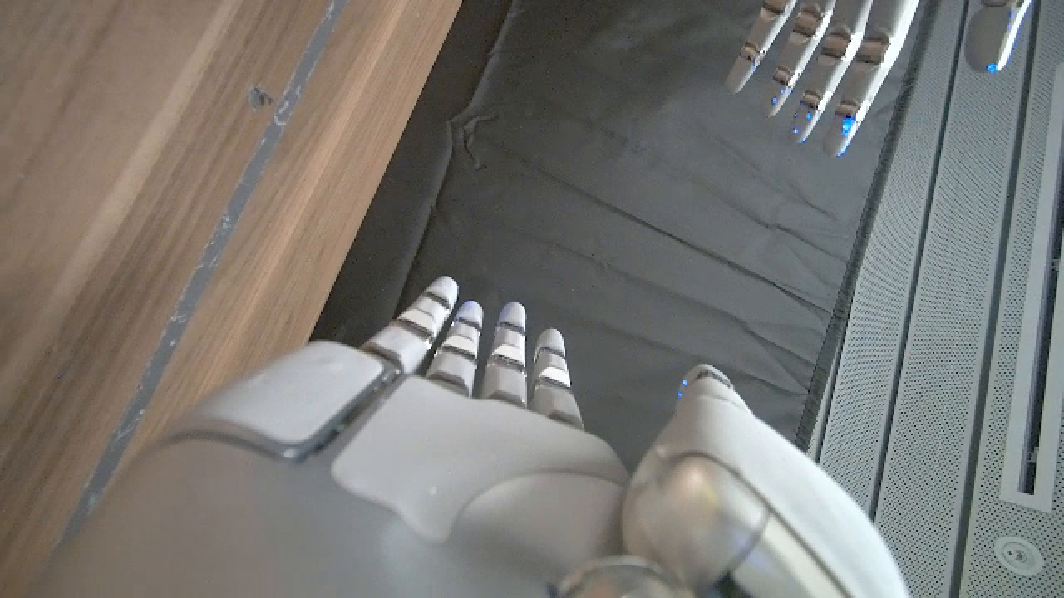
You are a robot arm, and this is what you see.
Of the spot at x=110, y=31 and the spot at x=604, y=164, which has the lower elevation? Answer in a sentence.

The spot at x=110, y=31 is lower.

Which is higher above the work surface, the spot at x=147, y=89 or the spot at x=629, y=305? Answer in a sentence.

The spot at x=629, y=305 is higher.

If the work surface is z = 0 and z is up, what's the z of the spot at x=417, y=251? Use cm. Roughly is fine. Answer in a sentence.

It's 8 cm up.

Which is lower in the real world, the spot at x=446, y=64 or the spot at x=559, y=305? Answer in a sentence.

The spot at x=446, y=64 is lower.

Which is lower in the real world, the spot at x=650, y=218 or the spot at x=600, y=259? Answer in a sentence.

The spot at x=600, y=259 is lower.

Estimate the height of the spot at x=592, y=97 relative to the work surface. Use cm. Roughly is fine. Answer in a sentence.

It's 24 cm up.

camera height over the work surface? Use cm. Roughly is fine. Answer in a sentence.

It's 17 cm up.

